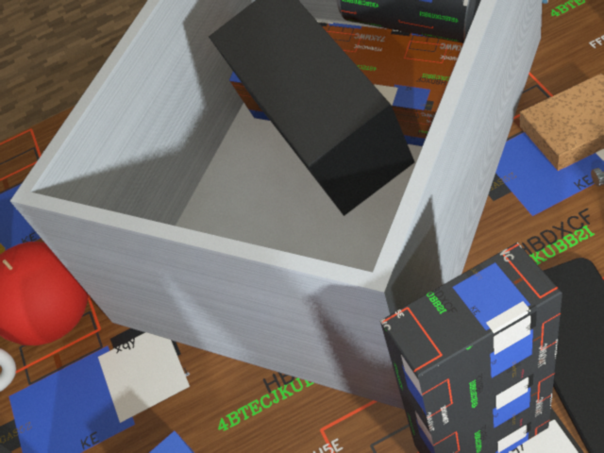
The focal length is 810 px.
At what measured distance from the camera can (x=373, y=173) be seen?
0.600 metres

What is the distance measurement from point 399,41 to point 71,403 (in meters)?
0.393

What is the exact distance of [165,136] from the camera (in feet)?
2.179

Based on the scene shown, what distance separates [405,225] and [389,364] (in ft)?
0.350

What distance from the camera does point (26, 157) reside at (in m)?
0.800

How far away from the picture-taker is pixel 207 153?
2.400ft

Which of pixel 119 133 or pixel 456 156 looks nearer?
pixel 456 156

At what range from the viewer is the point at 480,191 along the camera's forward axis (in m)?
0.628

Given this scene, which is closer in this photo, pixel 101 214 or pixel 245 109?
pixel 101 214

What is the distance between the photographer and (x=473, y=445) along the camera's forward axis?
19.52 inches

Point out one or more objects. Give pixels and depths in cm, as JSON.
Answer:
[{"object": "box", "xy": [315, 99], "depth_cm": 56.0}]

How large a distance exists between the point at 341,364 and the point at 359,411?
52 millimetres

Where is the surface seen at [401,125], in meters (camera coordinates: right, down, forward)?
(0.083, -0.085, 0.674)

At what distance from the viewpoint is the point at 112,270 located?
0.564 m

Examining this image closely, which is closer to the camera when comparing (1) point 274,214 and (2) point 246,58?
(2) point 246,58

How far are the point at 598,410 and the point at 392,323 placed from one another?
0.693ft

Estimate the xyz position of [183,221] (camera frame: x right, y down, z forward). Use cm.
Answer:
(-10.4, -0.5, 70.8)

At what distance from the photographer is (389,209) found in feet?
2.193
